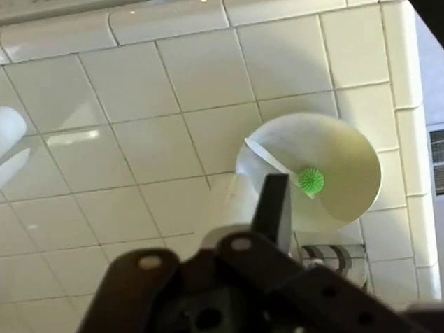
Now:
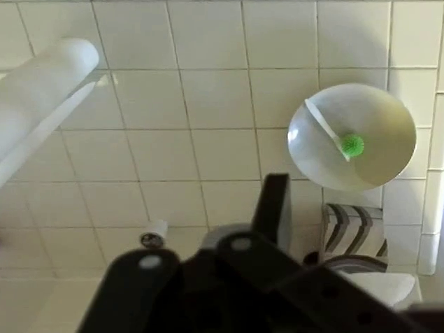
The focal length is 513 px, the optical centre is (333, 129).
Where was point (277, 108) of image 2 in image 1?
[223, 150]
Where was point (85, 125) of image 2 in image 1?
[31, 194]
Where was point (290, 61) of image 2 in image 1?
[224, 97]
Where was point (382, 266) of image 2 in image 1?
hidden
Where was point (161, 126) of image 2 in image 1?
[107, 185]
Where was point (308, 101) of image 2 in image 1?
[249, 139]
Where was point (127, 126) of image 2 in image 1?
[73, 190]
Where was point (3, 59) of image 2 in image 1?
out of view
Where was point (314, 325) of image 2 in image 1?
on the gripper
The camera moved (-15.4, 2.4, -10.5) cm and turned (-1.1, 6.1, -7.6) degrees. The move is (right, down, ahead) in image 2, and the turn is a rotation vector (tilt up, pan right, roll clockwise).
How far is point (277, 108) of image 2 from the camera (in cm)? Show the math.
In image 1: (223, 150)
Lens distortion: small
Corrected for the turn = (223, 150) rotated by (1.1, -6.1, 7.6) degrees = (163, 122)
Parallax in x = 163 - 277 = -114 px
Pixels from centre = 163 - 333 = -170 px
Depth = (focal length · move right - pixels from centre · move ahead) / parallax = (513 · (-15.4) - (-170) · (-10.5)) / (-114) = (-7900.2 - 1785) / (-114) = -9685.2 / (-114) = 85.0 cm
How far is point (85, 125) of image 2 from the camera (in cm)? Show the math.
In image 1: (31, 194)
Lens distortion: small
Corrected for the turn = (31, 194) rotated by (1.1, -6.1, 7.6) degrees = (-53, 141)
Parallax in x = -53 - 85 = -138 px
Pixels from centre = -53 - 333 = -386 px
Depth = (focal length · move right - pixels from centre · move ahead) / parallax = (513 · (-15.4) - (-386) · (-10.5)) / (-138) = (-7900.2 - 4053) / (-138) = -11953.2 / (-138) = 86.6 cm
